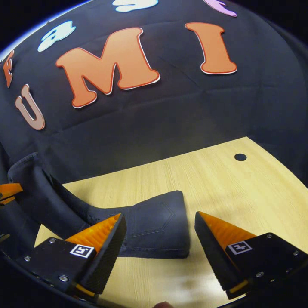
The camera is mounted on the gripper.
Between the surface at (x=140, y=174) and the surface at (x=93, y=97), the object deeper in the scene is the surface at (x=140, y=174).
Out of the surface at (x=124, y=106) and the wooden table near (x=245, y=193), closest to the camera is the wooden table near (x=245, y=193).
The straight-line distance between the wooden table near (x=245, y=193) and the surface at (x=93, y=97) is 64.0 cm.
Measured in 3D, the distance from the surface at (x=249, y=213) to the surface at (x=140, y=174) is 45.5 cm.
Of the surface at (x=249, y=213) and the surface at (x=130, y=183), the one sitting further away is the surface at (x=130, y=183).
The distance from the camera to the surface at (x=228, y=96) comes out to 44.7 cm.
